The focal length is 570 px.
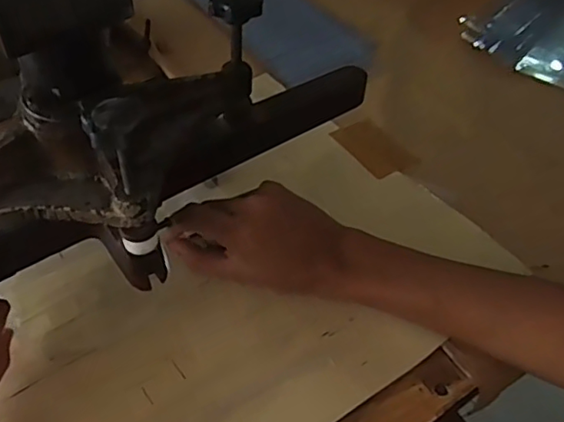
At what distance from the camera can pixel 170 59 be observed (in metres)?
0.630

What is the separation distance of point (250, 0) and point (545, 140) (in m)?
0.337

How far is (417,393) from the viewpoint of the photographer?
0.400m

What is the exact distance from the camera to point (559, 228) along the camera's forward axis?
21.10 inches

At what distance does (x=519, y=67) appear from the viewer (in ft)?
2.124

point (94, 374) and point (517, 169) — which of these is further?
point (517, 169)

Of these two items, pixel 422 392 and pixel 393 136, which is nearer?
pixel 422 392

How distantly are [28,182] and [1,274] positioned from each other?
0.081 m

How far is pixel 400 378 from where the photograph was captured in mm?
407

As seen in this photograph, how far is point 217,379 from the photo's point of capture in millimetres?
386

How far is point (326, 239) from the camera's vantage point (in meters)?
0.421

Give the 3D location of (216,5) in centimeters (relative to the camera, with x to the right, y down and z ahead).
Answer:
(-4.2, -12.8, 35.5)

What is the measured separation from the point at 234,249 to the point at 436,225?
0.614 feet

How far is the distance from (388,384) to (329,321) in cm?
5.8

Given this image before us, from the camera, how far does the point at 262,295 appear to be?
0.424 m

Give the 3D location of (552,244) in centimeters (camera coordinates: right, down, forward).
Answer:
(23.1, 2.9, 53.3)

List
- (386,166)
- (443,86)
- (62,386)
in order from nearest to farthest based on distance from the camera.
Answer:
(62,386) < (386,166) < (443,86)

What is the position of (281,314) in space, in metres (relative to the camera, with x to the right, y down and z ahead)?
(-0.002, 0.075, 0.419)

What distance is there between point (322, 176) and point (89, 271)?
22.5 cm

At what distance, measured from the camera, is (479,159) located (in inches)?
22.03

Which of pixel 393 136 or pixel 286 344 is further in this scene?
pixel 393 136

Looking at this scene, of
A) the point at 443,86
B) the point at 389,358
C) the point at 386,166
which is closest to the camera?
the point at 389,358

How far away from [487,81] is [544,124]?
0.075 m
